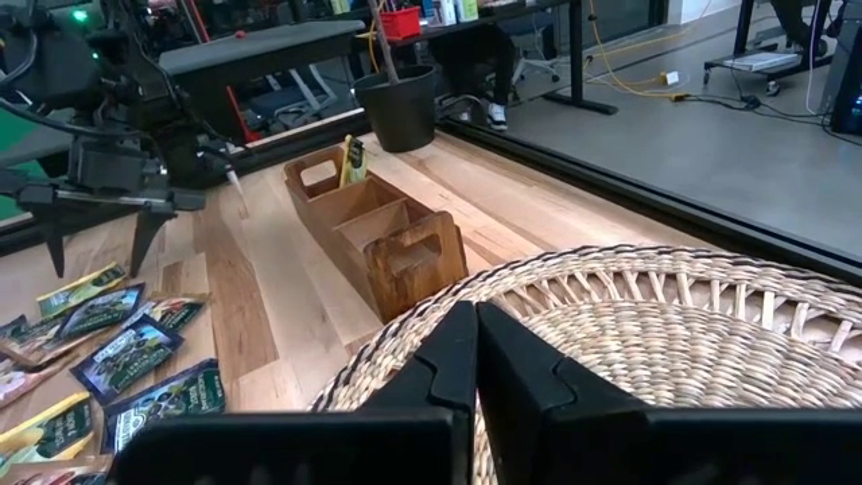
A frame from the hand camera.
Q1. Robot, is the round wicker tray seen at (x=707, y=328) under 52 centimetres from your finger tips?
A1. yes

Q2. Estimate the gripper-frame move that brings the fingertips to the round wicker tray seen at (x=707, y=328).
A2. right 15.0 centimetres, down 8.4 centimetres, forward 13.0 centimetres

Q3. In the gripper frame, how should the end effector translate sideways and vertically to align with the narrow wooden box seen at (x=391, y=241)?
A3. left 4.6 centimetres, down 5.4 centimetres

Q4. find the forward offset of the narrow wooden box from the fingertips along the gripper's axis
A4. 19.8 centimetres

